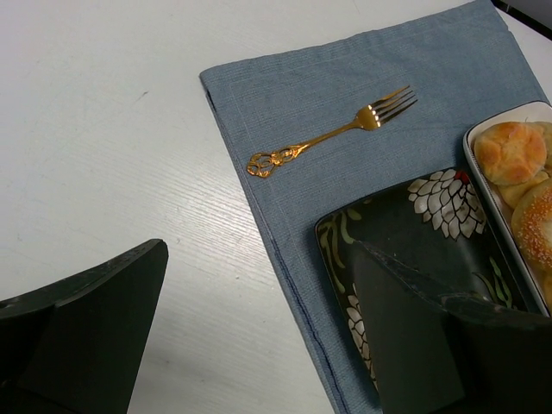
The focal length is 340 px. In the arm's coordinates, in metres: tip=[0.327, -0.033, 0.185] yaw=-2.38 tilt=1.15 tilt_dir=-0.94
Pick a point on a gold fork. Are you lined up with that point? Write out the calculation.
Gold fork: at (367, 118)
Spot straight below the gripper: (213, 272)
Error right in the picture ≈ 0.160 m
Error up in the picture ≈ 0.169 m
Picture right, in the arm's axes = (cos(yaw), sin(yaw)) = (cos(-2.38), sin(-2.38)) = (-0.724, -0.690)
Picture up, in the arm's axes = (-sin(yaw), cos(yaw)) = (0.690, -0.724)
Move = error right * picture right + error up * picture up = 0.160 * (-0.724, -0.690) + 0.169 * (0.690, -0.724) = (0.001, -0.233) m
New position = tip + move = (0.327, -0.033) + (0.001, -0.233) = (0.328, -0.266) m
Distance to move = sqrt(0.001^2 + (-0.233)^2) = 0.233 m
Lined up (within 0.02 m)? 0.233 >= 0.02, so no
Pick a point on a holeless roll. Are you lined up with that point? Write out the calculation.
Holeless roll: at (511, 151)
Spot straight below the gripper: (213, 272)
Error right in the picture ≈ 0.290 m
Error up in the picture ≈ 0.123 m
Picture right, in the arm's axes = (cos(yaw), sin(yaw)) = (cos(-2.38), sin(-2.38)) = (-0.724, -0.690)
Picture up, in the arm's axes = (-sin(yaw), cos(yaw)) = (0.690, -0.724)
Move = error right * picture right + error up * picture up = 0.290 * (-0.724, -0.690) + 0.123 * (0.690, -0.724) = (-0.125, -0.289) m
New position = tip + move = (0.327, -0.033) + (-0.125, -0.289) = (0.202, -0.322) m
Distance to move = sqrt((-0.125)^2 + (-0.289)^2) = 0.315 m
Lined up (within 0.02 m)? 0.315 >= 0.02, so no
